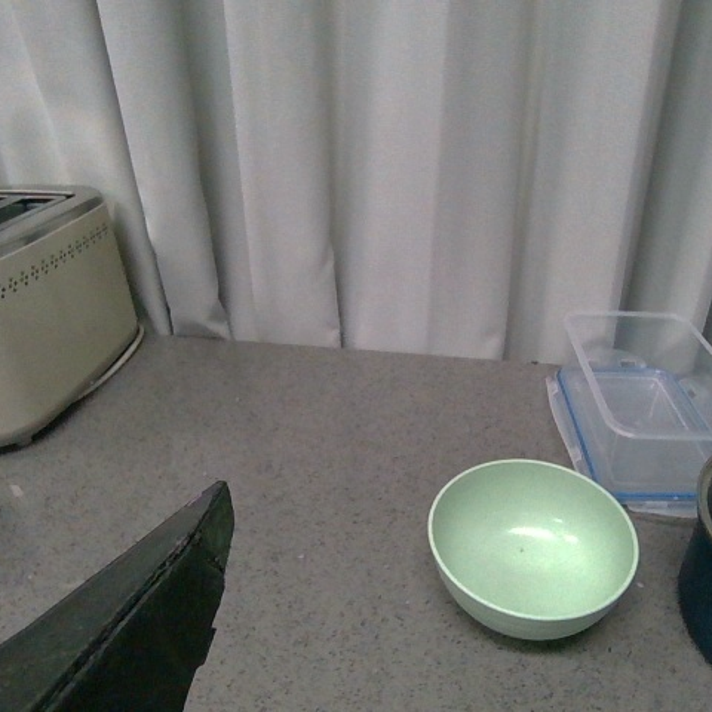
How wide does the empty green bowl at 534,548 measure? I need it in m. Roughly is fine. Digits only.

0.13

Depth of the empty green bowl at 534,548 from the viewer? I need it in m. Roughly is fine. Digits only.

0.43

